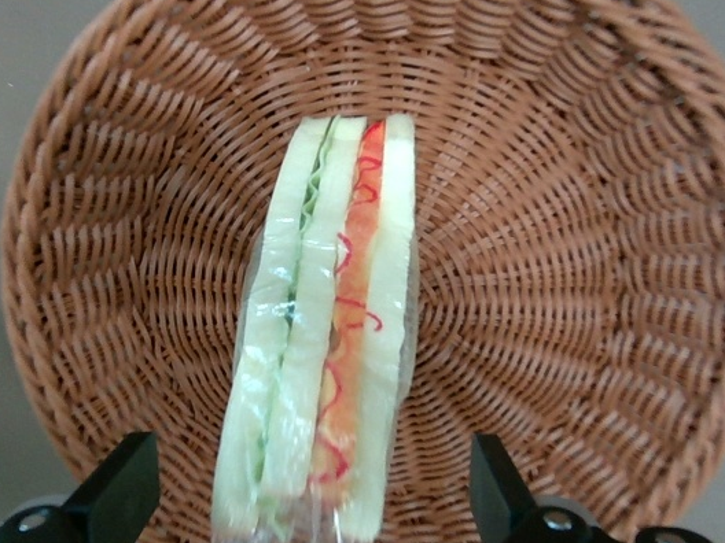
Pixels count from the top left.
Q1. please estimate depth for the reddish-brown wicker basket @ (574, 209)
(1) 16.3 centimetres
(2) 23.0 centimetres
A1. 2

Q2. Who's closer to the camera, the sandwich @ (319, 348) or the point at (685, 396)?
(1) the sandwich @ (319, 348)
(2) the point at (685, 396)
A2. 1

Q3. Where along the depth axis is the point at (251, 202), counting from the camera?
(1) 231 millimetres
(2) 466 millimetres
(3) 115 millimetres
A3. 1

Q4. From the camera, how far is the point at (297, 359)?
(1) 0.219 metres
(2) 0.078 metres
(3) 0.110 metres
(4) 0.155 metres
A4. 4

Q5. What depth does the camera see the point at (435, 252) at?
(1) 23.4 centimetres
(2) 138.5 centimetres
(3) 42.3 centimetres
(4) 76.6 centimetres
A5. 1

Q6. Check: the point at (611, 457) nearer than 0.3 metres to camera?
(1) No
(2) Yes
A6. 2

